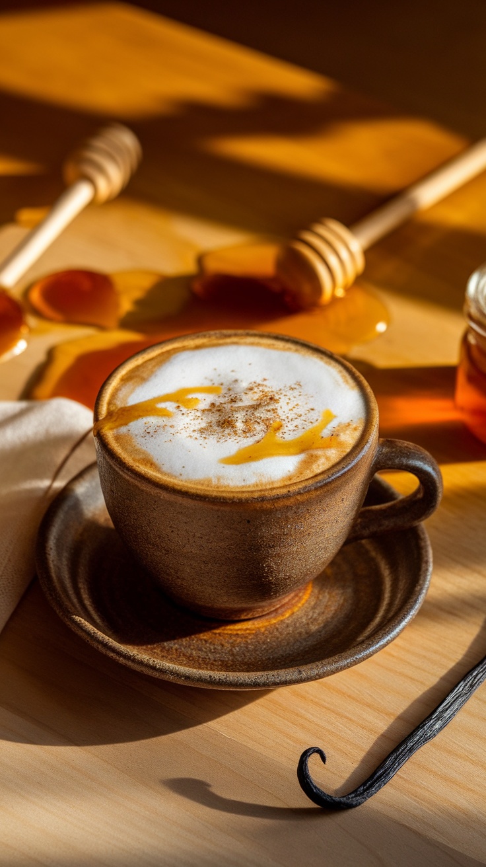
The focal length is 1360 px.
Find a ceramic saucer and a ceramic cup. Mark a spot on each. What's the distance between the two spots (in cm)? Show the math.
Ceramic saucer: at (217, 645), depth ≈ 49.7 cm
Ceramic cup: at (261, 521), depth ≈ 45.6 cm
Difference in the image plane ≈ 5.0 cm
Depth difference = 49.7 - 45.6 = 4.1 cm
Total distance = √(difference in the image plane² + depth difference²) = √(5.0² + 4.1²) = 6.5 cm
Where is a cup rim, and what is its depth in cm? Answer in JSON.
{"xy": [240, 491], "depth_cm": 45.7}
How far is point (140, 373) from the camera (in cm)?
51.5
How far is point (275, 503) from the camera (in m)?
0.45
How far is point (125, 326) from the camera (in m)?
0.72
